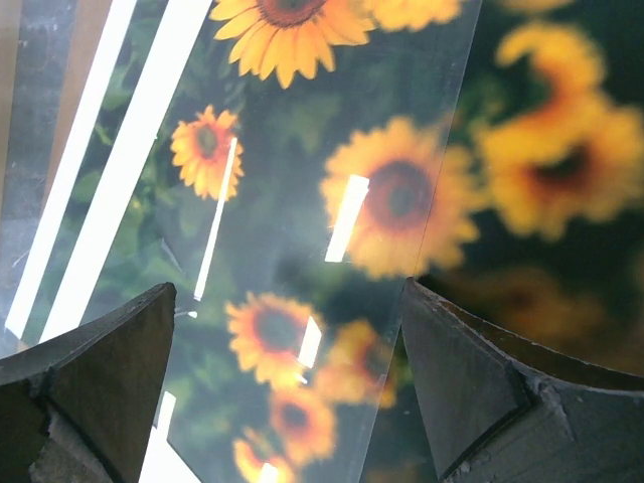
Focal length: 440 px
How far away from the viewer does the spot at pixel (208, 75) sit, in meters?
around 0.190 meters

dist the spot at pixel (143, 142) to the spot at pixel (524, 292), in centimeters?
around 17.9 centimeters

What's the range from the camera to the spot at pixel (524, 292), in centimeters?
around 14.0 centimeters

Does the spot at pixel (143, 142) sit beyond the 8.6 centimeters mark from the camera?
yep

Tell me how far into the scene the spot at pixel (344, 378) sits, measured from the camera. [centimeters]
around 16.8 centimeters

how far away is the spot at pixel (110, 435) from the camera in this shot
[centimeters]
around 9.2 centimeters

